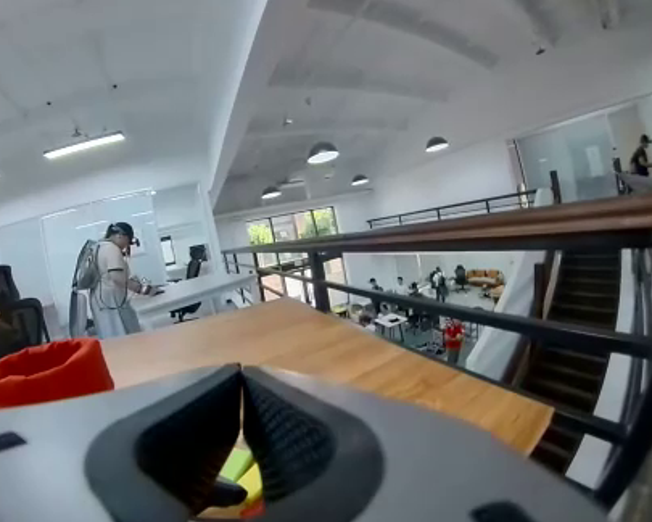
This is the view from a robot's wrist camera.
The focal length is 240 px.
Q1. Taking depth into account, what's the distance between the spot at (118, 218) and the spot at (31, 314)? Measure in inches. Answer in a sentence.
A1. In the real scene, the spot at (118, 218) and the spot at (31, 314) are separated by 142 in, point to point.

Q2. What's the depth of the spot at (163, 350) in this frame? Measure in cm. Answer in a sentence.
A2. The camera sees the spot at (163, 350) at a depth of 62 cm.

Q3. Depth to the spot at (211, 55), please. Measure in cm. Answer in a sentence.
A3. From the viewpoint of this photo, the spot at (211, 55) is 178 cm away.

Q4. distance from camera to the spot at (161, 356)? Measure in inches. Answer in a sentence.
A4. Relative to the camera, the spot at (161, 356) sits at a depth of 23 in.

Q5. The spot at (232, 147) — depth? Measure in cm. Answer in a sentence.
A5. Along the camera's viewing axis, the spot at (232, 147) is 236 cm out.

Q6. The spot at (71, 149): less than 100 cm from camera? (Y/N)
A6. N

